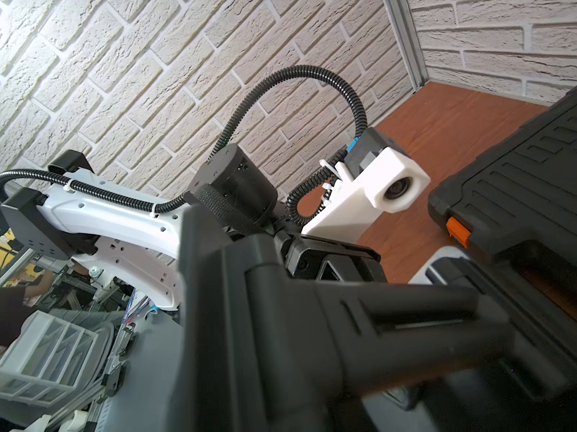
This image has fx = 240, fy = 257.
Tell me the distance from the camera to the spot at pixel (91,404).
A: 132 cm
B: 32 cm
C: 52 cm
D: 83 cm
D
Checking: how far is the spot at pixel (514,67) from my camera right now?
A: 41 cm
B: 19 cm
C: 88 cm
A
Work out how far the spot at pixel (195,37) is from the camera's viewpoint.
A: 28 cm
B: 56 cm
B
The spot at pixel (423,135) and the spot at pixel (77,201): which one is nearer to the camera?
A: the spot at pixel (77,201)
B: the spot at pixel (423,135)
A
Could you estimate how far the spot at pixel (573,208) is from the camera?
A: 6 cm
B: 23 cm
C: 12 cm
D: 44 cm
B
